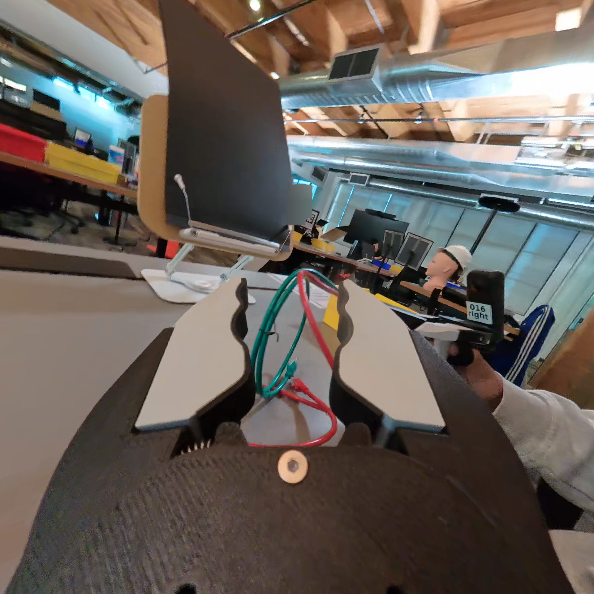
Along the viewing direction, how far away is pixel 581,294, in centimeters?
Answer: About 466.8 cm.
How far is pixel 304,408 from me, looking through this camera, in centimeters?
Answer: About 32.2 cm.
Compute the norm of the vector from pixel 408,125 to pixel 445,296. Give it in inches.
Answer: About 186.8 in.
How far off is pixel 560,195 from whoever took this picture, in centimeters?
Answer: About 396.2 cm.
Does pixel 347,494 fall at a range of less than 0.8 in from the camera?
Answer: No.
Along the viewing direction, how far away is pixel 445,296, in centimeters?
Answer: About 177.0 cm.
